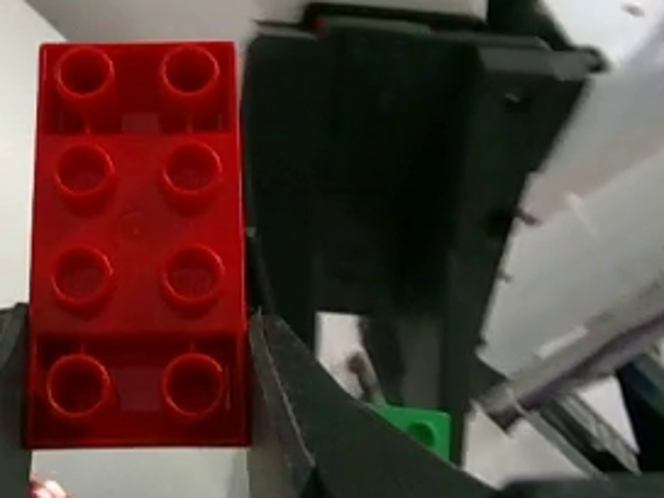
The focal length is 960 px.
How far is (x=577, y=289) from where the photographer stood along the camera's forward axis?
0.558 m

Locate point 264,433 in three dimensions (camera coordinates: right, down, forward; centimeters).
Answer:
(-0.8, 2.2, 11.3)

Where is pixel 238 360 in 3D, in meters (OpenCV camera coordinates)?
(-0.013, 0.016, 0.135)

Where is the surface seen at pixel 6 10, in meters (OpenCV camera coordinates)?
(-0.259, -0.190, 0.728)

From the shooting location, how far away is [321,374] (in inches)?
4.59

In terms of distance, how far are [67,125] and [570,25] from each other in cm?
29.0

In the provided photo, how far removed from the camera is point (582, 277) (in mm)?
556

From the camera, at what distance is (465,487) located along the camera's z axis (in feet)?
0.274

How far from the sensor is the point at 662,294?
0.889 meters

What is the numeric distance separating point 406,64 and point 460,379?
0.083 m

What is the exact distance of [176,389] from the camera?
13.3 cm

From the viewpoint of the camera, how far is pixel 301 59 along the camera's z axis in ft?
0.791

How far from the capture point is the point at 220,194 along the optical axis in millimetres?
142

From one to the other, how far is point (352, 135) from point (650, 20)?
0.195m

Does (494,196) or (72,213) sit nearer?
(72,213)

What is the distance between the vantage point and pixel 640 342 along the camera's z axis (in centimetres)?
91.4

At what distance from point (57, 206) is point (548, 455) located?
968mm

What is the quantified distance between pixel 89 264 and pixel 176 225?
1.4 cm

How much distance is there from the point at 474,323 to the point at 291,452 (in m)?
0.171
